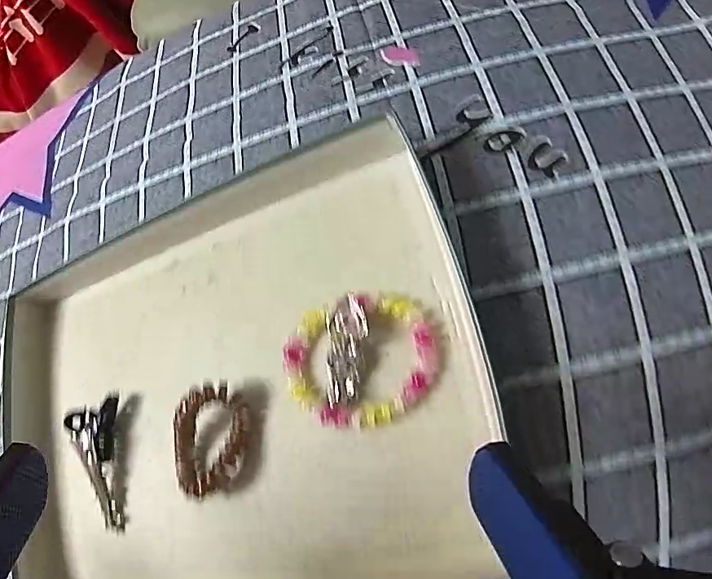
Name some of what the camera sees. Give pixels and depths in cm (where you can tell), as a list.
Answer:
- brown bead bracelet (212, 441)
- pink-and-yellow bead bracelet (362, 361)
- black bow (99, 458): 25.2 cm
- cream tray (432, 532): 19.9 cm

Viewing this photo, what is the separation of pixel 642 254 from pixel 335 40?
229mm

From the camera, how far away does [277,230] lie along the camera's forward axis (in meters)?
0.273

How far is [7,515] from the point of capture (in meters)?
0.074

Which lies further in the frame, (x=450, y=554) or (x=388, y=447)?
(x=388, y=447)

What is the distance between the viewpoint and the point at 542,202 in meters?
0.231

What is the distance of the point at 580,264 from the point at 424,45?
16.2cm

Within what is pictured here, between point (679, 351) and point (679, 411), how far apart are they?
2.6 cm

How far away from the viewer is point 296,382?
23.4 cm

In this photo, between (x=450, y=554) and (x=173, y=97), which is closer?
(x=450, y=554)

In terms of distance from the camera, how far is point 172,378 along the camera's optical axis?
0.265 metres

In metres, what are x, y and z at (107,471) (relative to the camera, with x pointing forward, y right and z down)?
(0.260, -0.145, 0.110)

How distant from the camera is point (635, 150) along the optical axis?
0.222 meters

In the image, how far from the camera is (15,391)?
0.913 ft

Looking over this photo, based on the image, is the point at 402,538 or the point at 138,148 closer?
the point at 402,538

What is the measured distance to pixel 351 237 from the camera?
10.11 inches

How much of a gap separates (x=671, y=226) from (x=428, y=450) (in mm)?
156

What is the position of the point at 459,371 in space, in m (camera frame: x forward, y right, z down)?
(0.218, 0.047, 0.035)
